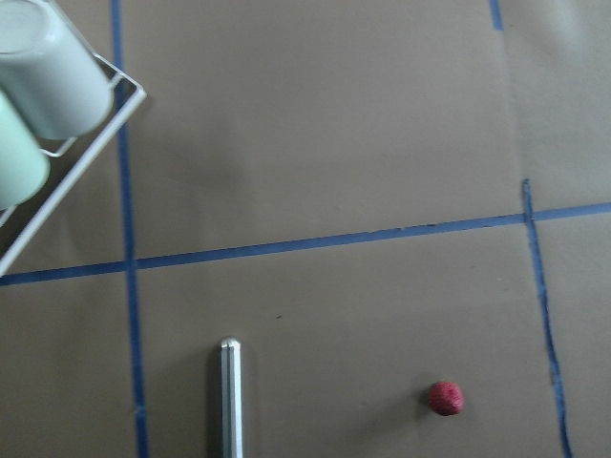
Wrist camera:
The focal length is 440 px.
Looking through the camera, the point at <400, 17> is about 46.9 cm away.
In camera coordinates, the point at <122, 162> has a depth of 43.3 cm.
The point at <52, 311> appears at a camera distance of 41.2 cm.
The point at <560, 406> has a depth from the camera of 43.0 cm.
